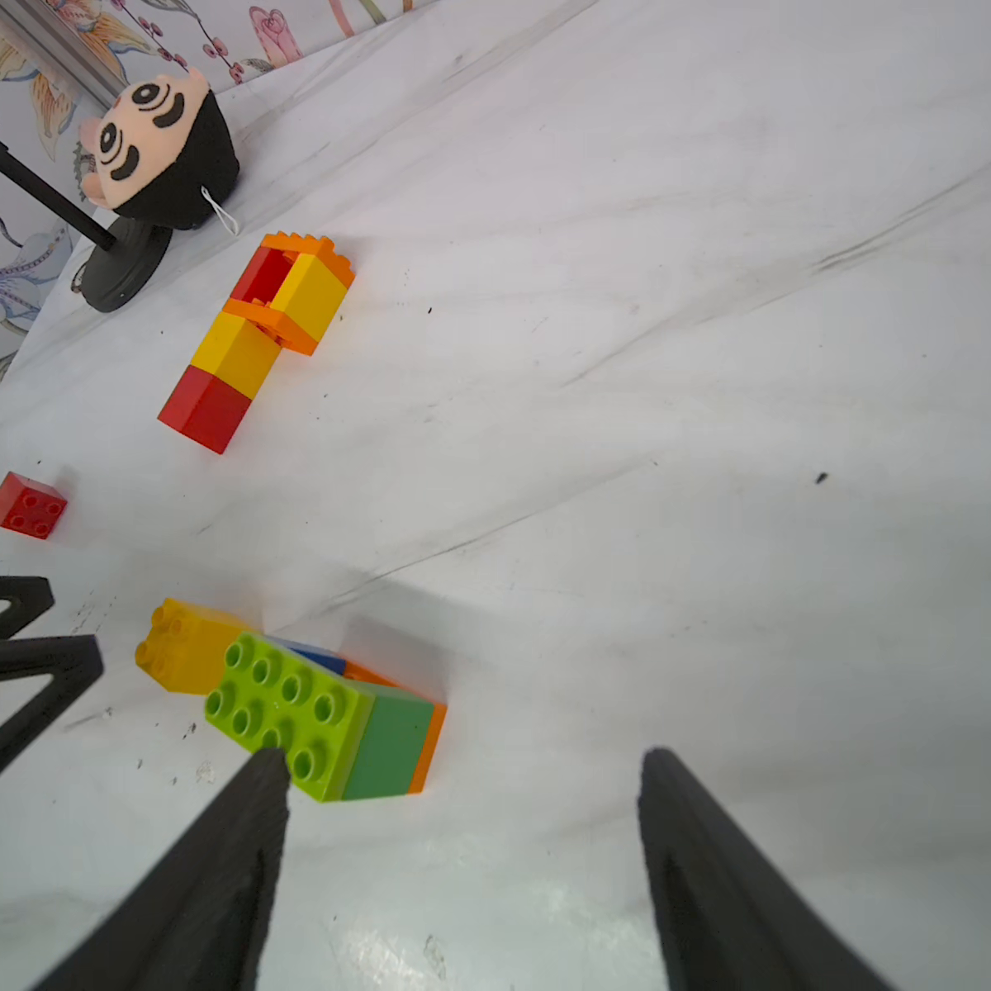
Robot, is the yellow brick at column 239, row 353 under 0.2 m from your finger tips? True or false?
false
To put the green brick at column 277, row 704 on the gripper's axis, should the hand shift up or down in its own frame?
down
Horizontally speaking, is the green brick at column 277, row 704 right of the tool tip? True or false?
false
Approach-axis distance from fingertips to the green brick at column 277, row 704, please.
about 7.4 cm
